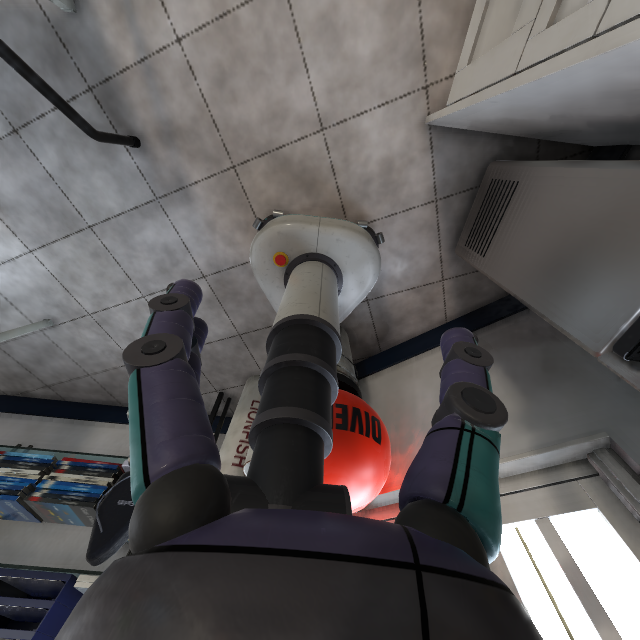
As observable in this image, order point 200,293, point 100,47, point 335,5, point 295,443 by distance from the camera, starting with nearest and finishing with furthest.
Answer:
point 200,293
point 295,443
point 335,5
point 100,47

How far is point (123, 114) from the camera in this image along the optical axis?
0.802 m

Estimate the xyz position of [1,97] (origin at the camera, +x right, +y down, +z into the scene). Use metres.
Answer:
(-0.993, -0.694, 0.790)

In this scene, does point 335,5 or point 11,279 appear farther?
point 11,279

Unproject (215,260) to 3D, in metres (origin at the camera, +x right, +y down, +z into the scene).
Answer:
(-0.432, -0.246, 1.048)

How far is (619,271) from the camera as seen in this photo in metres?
0.430

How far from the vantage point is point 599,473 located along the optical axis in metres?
0.623

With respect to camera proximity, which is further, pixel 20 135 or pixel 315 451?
pixel 20 135

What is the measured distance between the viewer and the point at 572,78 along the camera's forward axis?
340mm

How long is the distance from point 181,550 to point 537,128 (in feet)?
3.284

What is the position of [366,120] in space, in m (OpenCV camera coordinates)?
(0.145, -0.621, 0.788)

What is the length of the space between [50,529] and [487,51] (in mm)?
2117

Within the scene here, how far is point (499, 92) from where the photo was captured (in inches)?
17.27

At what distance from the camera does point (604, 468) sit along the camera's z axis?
0.605 meters

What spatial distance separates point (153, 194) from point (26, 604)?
130.3 cm

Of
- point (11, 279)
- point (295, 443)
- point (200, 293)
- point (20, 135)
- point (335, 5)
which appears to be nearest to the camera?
point (200, 293)

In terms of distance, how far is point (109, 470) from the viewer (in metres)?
1.054

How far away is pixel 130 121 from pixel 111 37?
188 mm

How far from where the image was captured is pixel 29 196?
3.087ft

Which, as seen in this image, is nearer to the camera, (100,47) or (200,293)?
(200,293)

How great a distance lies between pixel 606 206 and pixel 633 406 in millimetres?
514

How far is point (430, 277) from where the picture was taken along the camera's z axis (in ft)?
3.458

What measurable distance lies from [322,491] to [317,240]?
623 millimetres
